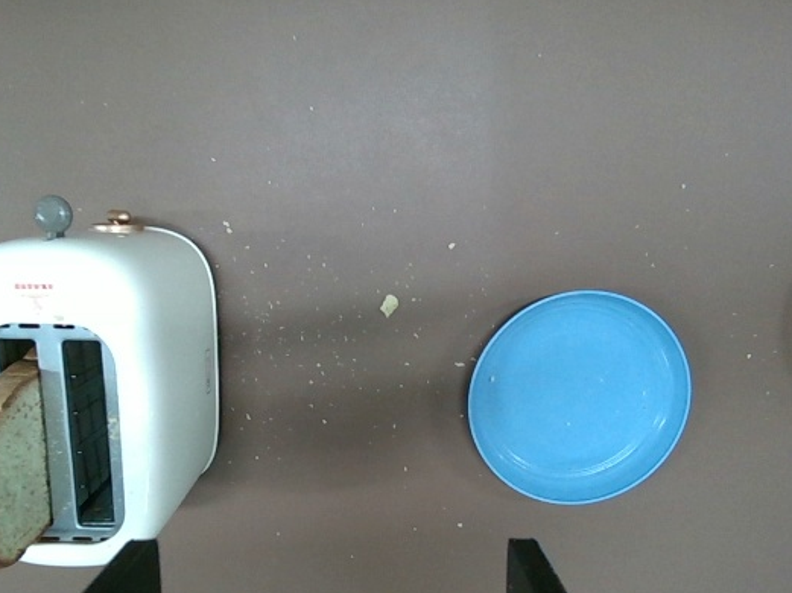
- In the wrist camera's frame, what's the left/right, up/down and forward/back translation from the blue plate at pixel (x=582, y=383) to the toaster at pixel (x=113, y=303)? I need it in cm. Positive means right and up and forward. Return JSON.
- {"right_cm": -35.2, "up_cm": 6.6, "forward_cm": -17.3}
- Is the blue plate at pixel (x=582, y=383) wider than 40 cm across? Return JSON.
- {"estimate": false}
